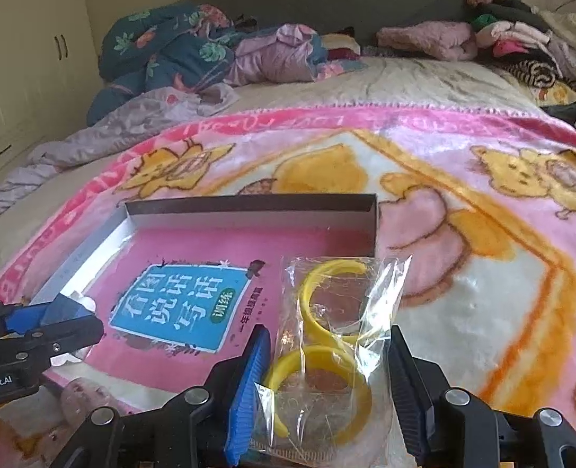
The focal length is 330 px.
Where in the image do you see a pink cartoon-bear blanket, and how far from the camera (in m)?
[541, 277], 0.202 m

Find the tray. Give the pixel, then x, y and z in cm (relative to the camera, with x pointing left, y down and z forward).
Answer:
[250, 213], at (3.7, -2.0, 32.2)

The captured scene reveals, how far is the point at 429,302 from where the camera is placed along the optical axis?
214 millimetres

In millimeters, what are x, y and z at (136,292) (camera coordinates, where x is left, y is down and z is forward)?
(142, 52, 277)

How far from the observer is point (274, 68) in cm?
111.0

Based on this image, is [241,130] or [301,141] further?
[241,130]

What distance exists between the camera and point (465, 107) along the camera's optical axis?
581 millimetres

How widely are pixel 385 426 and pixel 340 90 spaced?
91.9 cm

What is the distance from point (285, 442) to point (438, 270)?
0.19 metres

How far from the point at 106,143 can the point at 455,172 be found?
0.93m

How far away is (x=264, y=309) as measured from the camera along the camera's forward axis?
0.769 ft

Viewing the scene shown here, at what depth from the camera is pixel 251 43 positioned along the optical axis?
1.12 meters

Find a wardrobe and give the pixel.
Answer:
(1, 38)

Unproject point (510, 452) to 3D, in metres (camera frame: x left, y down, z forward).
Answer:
(-0.052, 0.052, 0.051)

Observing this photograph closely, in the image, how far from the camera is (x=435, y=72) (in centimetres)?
97.1

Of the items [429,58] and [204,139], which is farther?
[429,58]

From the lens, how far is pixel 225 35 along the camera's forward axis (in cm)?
117.5

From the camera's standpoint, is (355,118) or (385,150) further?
(355,118)

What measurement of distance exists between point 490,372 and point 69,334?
0.822 ft

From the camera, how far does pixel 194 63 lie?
110.2 cm
